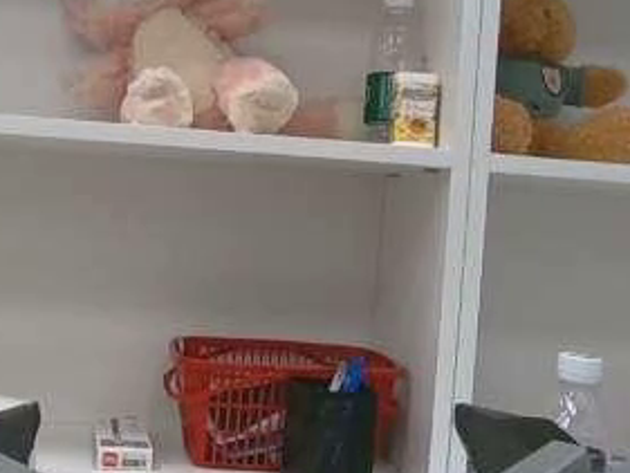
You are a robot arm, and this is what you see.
Input: What's the distance from my viewpoint to the surface at 175,117 in cm?
Output: about 86.8 cm
Input: distance from camera to the surface at 191,332 in cm?
Output: about 106.2 cm
Input: The surface at 545,276 or the red basket located at 274,397: which one is nearer the camera?
Output: the red basket located at 274,397
